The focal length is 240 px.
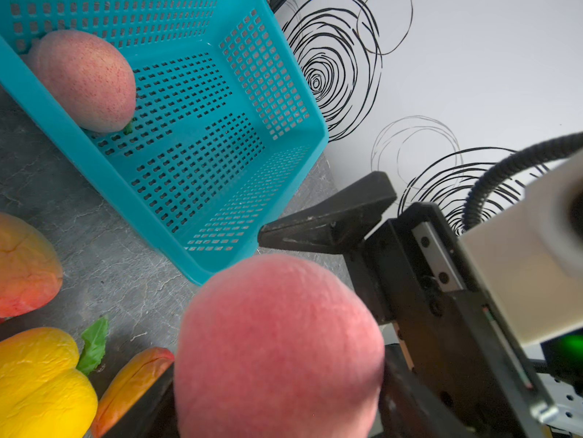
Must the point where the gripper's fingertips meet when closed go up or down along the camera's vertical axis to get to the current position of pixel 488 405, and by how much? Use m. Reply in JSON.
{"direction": "down", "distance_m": 0.019}

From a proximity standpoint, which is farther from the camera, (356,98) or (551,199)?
(356,98)

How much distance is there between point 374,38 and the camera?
562 millimetres

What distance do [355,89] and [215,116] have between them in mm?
396

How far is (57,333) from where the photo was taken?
6.30 inches

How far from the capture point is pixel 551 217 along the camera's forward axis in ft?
0.280

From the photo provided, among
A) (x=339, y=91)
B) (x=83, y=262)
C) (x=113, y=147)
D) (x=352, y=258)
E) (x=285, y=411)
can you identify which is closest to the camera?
(x=285, y=411)

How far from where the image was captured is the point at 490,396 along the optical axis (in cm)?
9.9

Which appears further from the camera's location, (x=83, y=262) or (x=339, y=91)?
(x=339, y=91)

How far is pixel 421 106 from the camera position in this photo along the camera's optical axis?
1.818 ft

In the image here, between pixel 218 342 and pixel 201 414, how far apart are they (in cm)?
1.6

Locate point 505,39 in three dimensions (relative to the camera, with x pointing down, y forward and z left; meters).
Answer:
(-0.304, 0.460, -0.388)

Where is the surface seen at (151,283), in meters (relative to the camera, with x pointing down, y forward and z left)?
(0.065, 0.255, 0.150)

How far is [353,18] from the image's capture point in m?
0.573

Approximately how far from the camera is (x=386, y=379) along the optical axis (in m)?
0.082

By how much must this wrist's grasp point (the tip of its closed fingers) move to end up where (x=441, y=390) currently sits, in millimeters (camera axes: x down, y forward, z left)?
(27, 27, -76)

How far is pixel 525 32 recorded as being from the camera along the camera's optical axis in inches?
17.54

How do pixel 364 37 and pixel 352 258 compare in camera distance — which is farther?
pixel 364 37

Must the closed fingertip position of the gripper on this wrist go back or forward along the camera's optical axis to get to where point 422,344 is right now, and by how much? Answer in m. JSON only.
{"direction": "forward", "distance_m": 0.037}

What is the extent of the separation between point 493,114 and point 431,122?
10.5 centimetres

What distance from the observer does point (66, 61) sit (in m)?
0.184

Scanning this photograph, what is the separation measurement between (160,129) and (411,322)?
1.057 ft

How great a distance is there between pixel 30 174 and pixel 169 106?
166 mm

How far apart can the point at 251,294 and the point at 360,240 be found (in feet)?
0.377

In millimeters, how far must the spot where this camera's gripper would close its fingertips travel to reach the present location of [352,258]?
101

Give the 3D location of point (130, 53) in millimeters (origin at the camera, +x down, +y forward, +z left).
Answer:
(-182, 284, 190)

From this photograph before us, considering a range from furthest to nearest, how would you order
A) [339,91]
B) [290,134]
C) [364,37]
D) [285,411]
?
[339,91] > [364,37] > [290,134] > [285,411]
